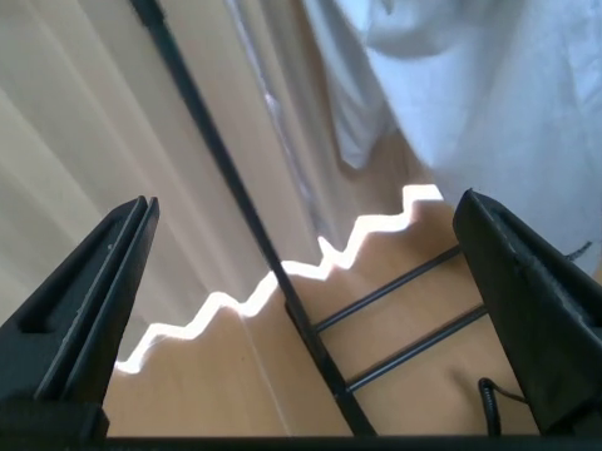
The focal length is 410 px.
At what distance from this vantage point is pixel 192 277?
877mm

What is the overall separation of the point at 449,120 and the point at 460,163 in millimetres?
57

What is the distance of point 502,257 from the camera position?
0.409ft

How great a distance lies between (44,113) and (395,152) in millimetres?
671

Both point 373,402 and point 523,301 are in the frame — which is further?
point 373,402

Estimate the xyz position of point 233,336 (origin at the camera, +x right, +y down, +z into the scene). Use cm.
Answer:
(-15.7, 25.8, 93.9)

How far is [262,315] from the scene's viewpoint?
956mm

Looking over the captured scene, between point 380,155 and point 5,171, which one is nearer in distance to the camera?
point 5,171

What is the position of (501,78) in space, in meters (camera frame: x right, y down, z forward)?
(0.227, -0.168, 0.477)

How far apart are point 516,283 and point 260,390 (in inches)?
31.61

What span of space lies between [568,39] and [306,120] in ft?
1.44

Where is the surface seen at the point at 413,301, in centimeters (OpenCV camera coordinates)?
(24.0, 16.3, 89.2)

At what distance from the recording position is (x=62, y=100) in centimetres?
57.3

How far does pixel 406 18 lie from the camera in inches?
19.67

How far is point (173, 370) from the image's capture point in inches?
36.31

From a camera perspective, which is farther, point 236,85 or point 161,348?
point 161,348

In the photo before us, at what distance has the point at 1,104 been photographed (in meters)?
0.55

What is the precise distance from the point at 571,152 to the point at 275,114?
45.8cm

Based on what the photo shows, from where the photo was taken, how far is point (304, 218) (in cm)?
88.7

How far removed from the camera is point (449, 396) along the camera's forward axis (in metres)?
0.75

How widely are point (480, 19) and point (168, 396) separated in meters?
0.89

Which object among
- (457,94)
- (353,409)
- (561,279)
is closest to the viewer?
(561,279)

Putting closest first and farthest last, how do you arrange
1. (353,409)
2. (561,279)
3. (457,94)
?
1. (561,279)
2. (457,94)
3. (353,409)
